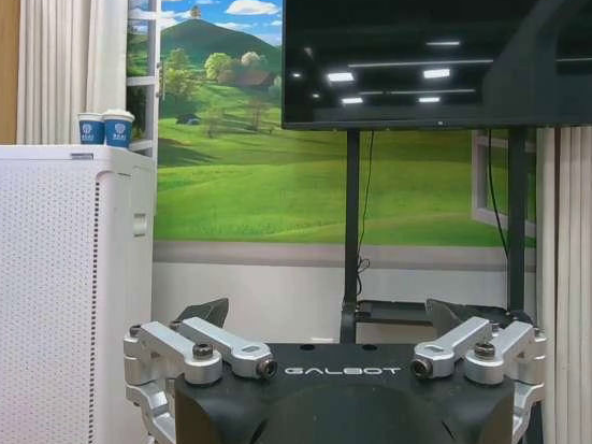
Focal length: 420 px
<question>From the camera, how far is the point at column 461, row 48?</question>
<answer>120 centimeters</answer>
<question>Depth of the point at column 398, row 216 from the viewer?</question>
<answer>148 centimeters</answer>
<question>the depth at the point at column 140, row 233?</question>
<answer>133 centimeters</answer>
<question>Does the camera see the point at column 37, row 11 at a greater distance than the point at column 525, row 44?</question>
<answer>yes</answer>
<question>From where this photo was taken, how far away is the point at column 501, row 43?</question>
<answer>118 centimeters</answer>
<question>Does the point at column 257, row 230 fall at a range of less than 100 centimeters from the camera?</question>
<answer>no</answer>
